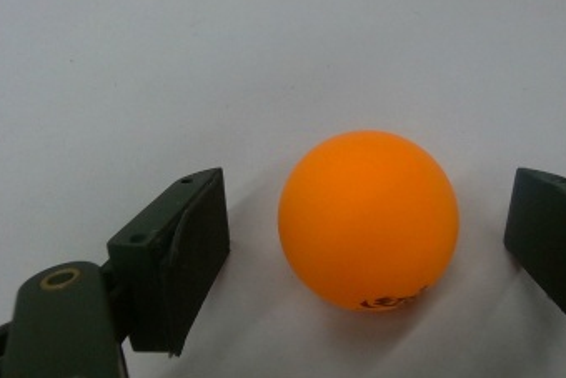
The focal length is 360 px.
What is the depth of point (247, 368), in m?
0.088
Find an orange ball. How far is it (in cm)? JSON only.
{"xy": [370, 217], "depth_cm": 6.8}
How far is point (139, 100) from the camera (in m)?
0.126
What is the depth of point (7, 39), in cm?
14.2
